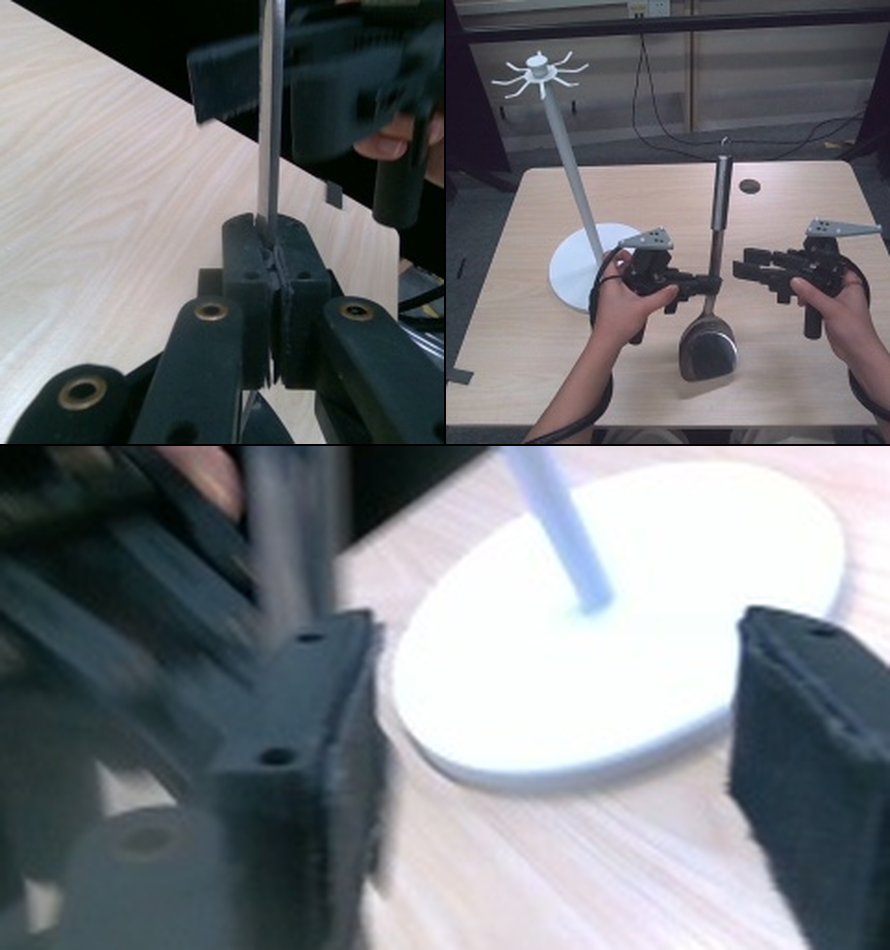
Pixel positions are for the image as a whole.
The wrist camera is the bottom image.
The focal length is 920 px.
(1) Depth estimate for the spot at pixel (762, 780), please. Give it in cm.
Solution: Its depth is about 10.2cm.
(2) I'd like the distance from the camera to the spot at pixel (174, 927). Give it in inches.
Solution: I'd estimate 2.5in.
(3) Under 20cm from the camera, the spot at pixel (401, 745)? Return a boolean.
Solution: false
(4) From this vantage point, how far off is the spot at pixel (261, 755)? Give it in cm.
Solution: Depth: 7.6cm.
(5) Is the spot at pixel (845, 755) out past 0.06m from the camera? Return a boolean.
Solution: true
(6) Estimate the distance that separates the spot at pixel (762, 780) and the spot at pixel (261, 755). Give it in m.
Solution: Roughly 0.057m.
